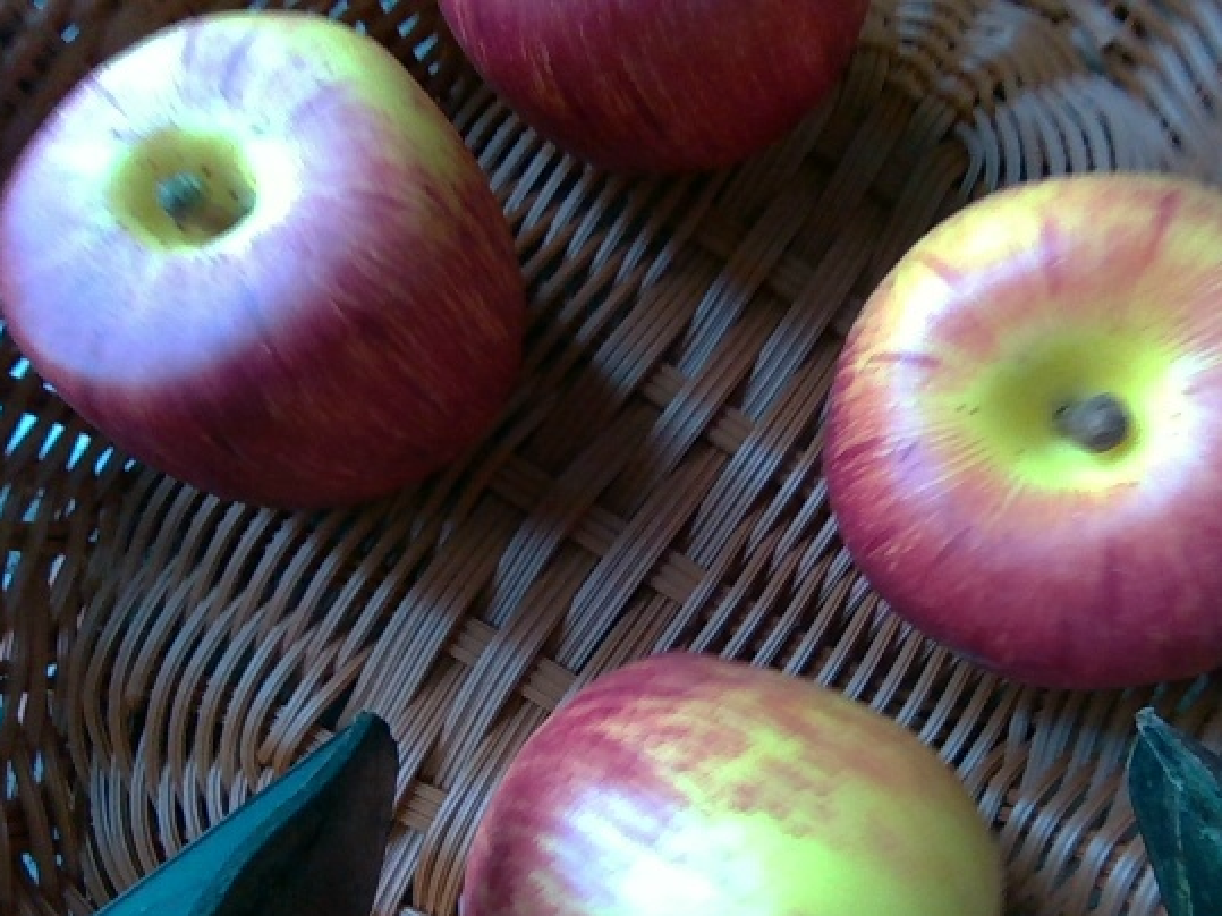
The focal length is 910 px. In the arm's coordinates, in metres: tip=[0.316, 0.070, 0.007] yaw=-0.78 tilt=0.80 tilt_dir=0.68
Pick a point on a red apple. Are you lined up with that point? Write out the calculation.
Red apple: pixel (1109, 431)
Spot straight below the gripper: (751, 746)
Offset right in the picture ≈ 0.043 m
Offset up in the picture ≈ 0.037 m
Picture right, in the arm's axes = (cos(yaw), sin(yaw)) = (cos(-0.78), sin(-0.78)) = (0.711, -0.703)
Picture up, in the arm's axes = (-sin(yaw), cos(yaw)) = (0.703, 0.711)
Move = offset right × picture right + offset up × picture up = 0.043 × (0.711, -0.703) + 0.037 × (0.703, 0.711) = (0.057, -0.004) m
Goal = tip + move = (0.316, 0.070) + (0.057, -0.004) = (0.373, 0.066) m
Distance to move = √(0.057² + (-0.004)²) = 0.057 m
Lined up (within 0.02 m)? 0.057 ≥ 0.02, so no
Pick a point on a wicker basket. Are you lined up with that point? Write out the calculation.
Wicker basket: pixel (162, 640)
Spot straight below the gripper: (751, 746)
Offset right in the picture ≈ -0.093 m
Offset up in the picture ≈ 0.022 m
Picture right, in the arm's axes = (cos(yaw), sin(yaw)) = (cos(-0.78), sin(-0.78)) = (0.711, -0.703)
Picture up, in the arm's axes = (-sin(yaw), cos(yaw)) = (0.703, 0.711)
Move = offset right × picture right + offset up × picture up = -0.093 × (0.711, -0.703) + 0.022 × (0.703, 0.711) = (-0.051, 0.081) m
Goal = tip + move = (0.316, 0.070) + (-0.051, 0.081) = (0.265, 0.151) m
Distance to move = √((-0.051)² + 0.081²) = 0.096 m
Lined up (within 0.02 m)? 0.096 ≥ 0.02, so no
